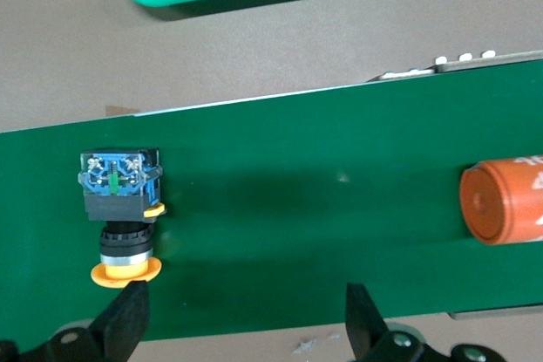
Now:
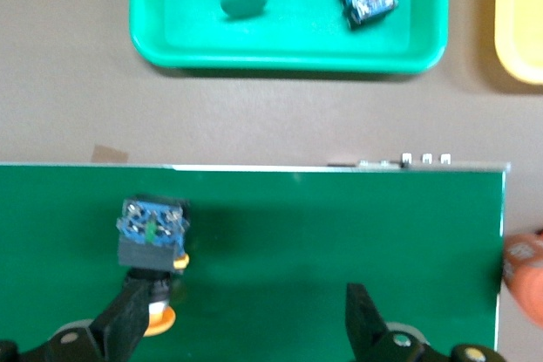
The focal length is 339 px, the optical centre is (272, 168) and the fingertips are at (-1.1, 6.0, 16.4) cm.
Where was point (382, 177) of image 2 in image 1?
[408, 85]
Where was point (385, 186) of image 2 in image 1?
[413, 95]
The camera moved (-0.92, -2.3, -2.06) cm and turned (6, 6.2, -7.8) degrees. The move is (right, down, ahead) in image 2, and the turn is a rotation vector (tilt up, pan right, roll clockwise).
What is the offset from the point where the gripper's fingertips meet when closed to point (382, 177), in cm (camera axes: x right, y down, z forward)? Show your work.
Match in image 1: (408, 85)
Lens distortion: small
Corrected for the turn = (408, 85) rotated by (-6, -6.2, 7.8) degrees = (372, 140)
Disparity in y = 140 - 177 = -37 px
Pixels from centre = 140 - 168 = -28 px
Depth = (focal length × move down - pixels from centre × move ahead) / disparity = (339 × (-2.3) - (-28) × (-2.06)) / (-37) = (-779.7 - 57.68) / (-37) = -837.38 / (-37) = 22.6 cm
Right of the camera = (x - centre x) × depth / focal length = (382 - 272) × 22.6 / 339 = 7.3 cm
Down from the camera = (y - centre y) × depth / focal length = (177 - 168) × 22.6 / 339 = 0.6 cm
Offset = (right, down, depth) - fingertips = (7.3, 0.6, 22.6) - (-1.1, 6.0, 16.4) = (8.4, -5.4, 6.2) cm
Between the fingers? no
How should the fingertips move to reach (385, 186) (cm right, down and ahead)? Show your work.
Match in image 1: (413, 95)
Lens distortion: small
Corrected for the turn = (413, 95) rotated by (-6, -6.2, 7.8) degrees = (376, 150)
Disparity in y = 150 - 186 = -36 px
Pixels from centre = 150 - 168 = -18 px
Depth = (focal length × move down - pixels from centre × move ahead) / disparity = (339 × (-2.3) - (-18) × (-2.06)) / (-36) = (-779.7 - 37.08) / (-36) = -816.78 / (-36) = 22.7 cm
Right of the camera = (x - centre x) × depth / focal length = (385 - 272) × 22.7 / 339 = 7.6 cm
Down from the camera = (y - centre y) × depth / focal length = (186 - 168) × 22.7 / 339 = 1.2 cm
Offset = (right, down, depth) - fingertips = (7.6, 1.2, 22.7) - (-1.1, 6.0, 16.4) = (8.7, -4.8, 6.3) cm
Between the fingers? no
